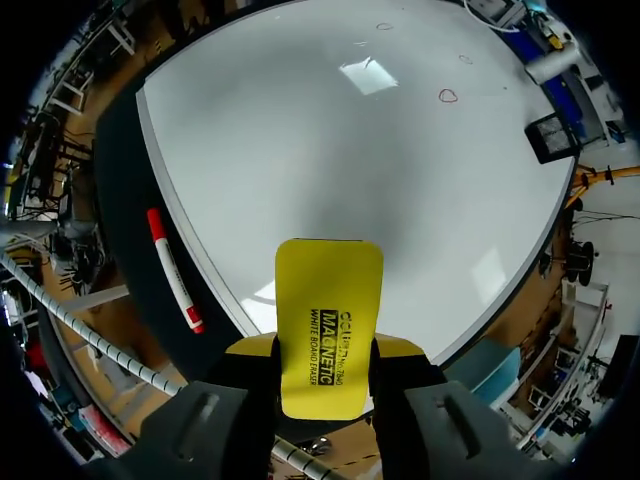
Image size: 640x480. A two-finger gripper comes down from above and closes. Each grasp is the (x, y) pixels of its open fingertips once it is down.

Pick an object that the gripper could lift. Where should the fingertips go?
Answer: [[159, 285], [191, 257]]

